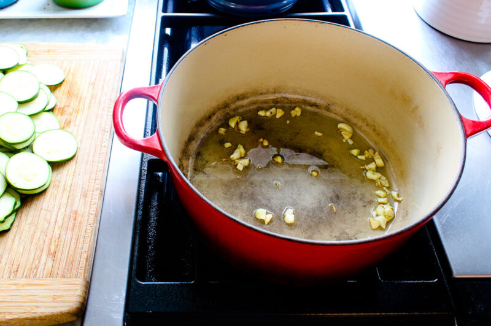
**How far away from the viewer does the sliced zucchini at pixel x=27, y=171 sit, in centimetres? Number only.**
59

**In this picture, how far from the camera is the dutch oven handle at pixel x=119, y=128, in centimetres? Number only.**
49

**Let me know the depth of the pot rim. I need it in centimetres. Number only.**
43

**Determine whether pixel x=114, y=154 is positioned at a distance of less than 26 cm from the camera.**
no

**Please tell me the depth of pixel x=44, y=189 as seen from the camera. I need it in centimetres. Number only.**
60

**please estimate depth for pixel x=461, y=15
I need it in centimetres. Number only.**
71

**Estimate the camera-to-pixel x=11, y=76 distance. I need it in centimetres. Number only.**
68

